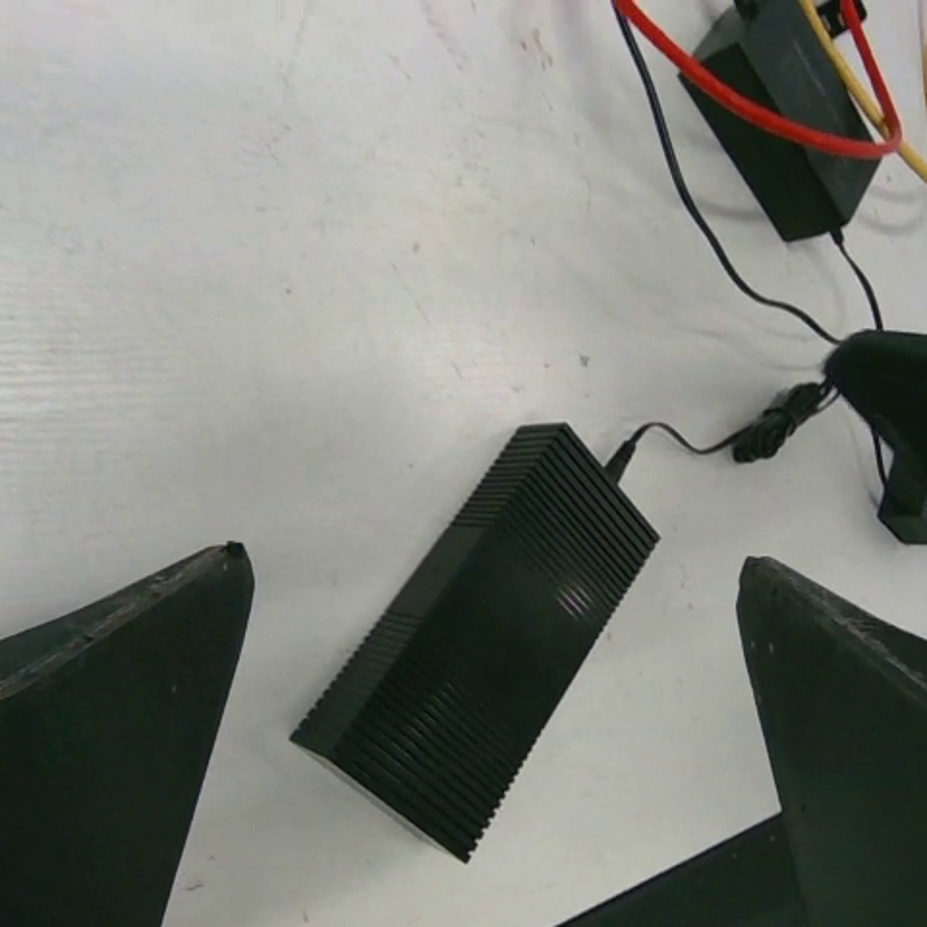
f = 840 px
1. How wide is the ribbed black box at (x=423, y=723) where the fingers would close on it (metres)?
0.068
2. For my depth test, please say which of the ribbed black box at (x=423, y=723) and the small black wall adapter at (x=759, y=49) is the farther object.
small black wall adapter
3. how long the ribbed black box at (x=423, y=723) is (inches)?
5.4
